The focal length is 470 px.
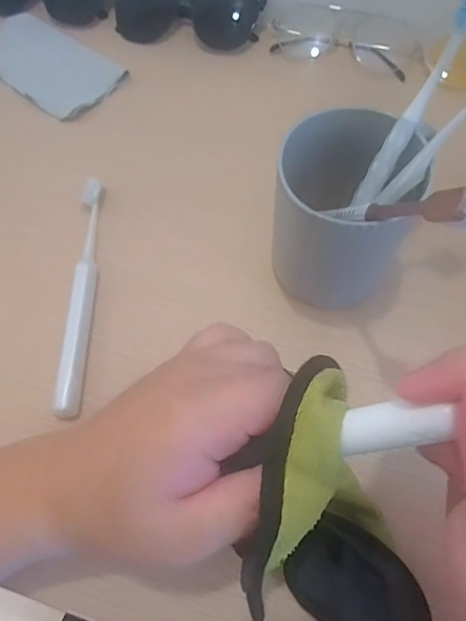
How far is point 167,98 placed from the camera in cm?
41.8

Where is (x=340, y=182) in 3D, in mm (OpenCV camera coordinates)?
(64, -76, 279)

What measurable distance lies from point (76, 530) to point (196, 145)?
0.33 m

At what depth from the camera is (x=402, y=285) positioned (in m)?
0.33

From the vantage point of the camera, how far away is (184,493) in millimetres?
176

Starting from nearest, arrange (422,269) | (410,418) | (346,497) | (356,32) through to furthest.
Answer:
(410,418), (346,497), (422,269), (356,32)

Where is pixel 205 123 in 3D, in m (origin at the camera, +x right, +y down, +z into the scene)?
(-0.024, -0.167, 0.418)

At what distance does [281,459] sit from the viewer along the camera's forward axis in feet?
0.57

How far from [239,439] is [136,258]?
0.709 ft

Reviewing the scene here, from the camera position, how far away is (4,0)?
0.45 m

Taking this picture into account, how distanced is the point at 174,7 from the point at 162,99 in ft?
0.29

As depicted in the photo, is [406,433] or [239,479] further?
[239,479]

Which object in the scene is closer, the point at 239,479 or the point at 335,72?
the point at 239,479

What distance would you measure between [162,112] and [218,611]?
37.5 centimetres

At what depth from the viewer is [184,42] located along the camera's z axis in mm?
434

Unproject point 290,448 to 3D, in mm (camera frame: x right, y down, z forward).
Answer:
(21, 50, 173)

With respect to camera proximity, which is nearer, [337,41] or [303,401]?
[303,401]

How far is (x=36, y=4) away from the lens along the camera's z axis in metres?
0.45

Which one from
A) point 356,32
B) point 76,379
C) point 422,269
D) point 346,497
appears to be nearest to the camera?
point 346,497

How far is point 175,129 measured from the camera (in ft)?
1.35

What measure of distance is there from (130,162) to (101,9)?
0.587 ft

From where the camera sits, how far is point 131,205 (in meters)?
0.38

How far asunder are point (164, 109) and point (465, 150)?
270 mm
